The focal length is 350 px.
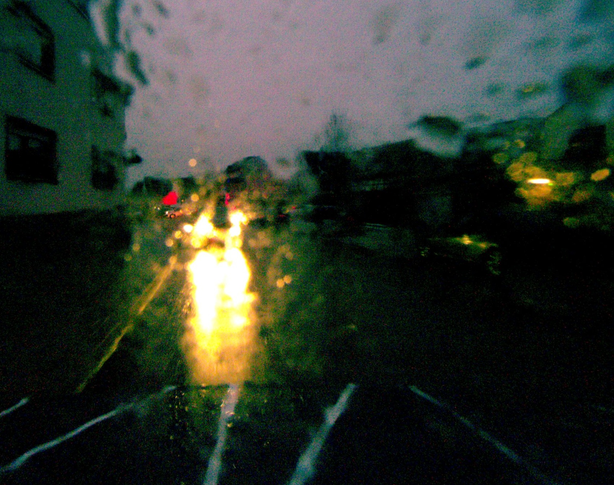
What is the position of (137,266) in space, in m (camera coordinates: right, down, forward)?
(-4.77, 0.71, 9.21)

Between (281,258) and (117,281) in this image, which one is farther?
(281,258)

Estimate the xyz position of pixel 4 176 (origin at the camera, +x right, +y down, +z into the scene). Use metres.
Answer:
(-6.48, -1.38, 6.31)

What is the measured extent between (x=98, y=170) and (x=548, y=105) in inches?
1104

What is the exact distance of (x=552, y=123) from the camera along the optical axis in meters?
26.6

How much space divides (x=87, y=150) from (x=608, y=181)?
1764 centimetres

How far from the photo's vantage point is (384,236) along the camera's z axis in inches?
750

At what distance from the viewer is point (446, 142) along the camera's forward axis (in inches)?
2638

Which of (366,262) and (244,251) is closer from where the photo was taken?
(366,262)

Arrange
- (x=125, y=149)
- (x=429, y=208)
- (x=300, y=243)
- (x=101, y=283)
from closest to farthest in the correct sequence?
1. (x=101, y=283)
2. (x=125, y=149)
3. (x=300, y=243)
4. (x=429, y=208)

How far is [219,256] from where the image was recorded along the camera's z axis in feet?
48.2

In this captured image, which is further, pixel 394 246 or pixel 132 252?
pixel 394 246

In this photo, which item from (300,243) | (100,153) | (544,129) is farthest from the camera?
(544,129)

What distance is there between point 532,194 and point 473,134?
1164 inches

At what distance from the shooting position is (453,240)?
9.71 metres

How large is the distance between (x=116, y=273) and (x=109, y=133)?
6506 mm

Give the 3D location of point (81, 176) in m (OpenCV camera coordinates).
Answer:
(-6.98, -2.00, 9.60)

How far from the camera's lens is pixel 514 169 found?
13357 millimetres

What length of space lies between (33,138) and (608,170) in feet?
60.3

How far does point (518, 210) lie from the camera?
13.4 meters

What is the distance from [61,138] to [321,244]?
36.9ft

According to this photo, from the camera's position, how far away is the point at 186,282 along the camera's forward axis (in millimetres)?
7706

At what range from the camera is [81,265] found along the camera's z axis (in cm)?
863
